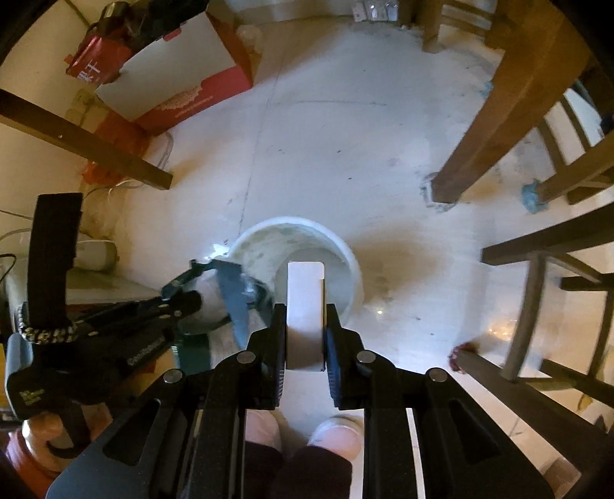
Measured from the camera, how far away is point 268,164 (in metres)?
0.488

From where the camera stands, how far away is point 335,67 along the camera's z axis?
477 mm

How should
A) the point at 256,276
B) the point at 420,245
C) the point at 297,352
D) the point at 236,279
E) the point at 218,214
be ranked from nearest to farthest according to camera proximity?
the point at 297,352 < the point at 236,279 < the point at 256,276 < the point at 420,245 < the point at 218,214

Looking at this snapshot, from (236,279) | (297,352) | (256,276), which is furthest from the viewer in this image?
(256,276)

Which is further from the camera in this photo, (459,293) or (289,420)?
(289,420)

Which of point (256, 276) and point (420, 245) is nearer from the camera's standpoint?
point (256, 276)

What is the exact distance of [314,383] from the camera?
0.419 m

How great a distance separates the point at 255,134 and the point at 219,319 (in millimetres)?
460

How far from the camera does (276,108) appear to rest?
1.642 feet

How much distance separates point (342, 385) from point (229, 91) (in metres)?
0.696

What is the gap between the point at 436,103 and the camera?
40.9cm

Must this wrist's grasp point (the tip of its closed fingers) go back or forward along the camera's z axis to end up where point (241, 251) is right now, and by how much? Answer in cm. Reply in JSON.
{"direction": "forward", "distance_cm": 17.4}

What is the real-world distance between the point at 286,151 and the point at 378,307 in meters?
0.375

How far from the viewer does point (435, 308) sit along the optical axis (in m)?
0.383

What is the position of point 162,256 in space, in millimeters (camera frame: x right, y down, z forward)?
(-351, 6, 535)

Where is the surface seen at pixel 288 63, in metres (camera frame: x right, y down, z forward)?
(-0.031, -0.544, 0.512)

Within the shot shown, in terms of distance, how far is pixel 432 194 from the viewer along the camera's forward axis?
1.294 ft

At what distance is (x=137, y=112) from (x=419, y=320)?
2.833 ft

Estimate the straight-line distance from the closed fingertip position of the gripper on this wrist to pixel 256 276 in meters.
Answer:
0.238

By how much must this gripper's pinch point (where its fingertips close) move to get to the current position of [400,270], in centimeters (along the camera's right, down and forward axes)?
(18.4, -0.5, 27.8)

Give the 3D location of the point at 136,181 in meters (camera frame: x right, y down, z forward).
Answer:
(-0.516, -0.229, 0.594)

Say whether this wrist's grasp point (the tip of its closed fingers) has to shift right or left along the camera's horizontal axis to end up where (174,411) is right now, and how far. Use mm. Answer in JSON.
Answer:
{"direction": "left", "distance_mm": 36}

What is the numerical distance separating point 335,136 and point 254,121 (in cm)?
20.9

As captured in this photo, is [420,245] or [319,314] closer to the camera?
[319,314]

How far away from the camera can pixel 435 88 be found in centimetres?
41.1

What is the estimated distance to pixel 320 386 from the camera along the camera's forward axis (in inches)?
16.36

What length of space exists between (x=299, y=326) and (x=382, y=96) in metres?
0.563
